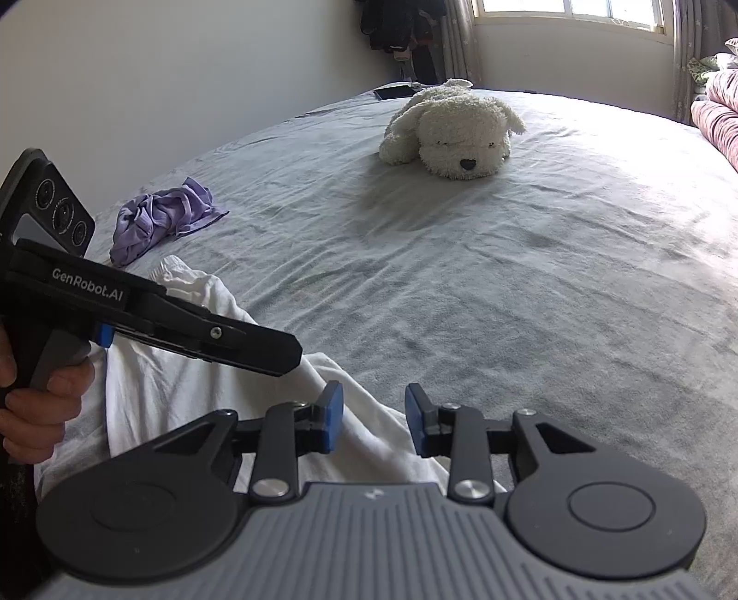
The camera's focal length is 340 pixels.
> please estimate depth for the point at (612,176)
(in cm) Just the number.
38.9
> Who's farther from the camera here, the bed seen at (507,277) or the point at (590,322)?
bed seen at (507,277)
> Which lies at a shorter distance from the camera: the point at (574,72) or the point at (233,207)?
point at (233,207)
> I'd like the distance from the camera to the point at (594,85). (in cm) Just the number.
153.2
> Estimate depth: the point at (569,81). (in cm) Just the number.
163.3
